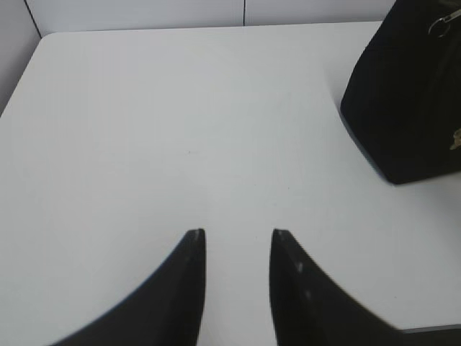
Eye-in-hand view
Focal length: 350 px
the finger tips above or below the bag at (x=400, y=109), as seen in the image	below
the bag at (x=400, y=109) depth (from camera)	37.7cm
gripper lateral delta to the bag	right by 17.4cm
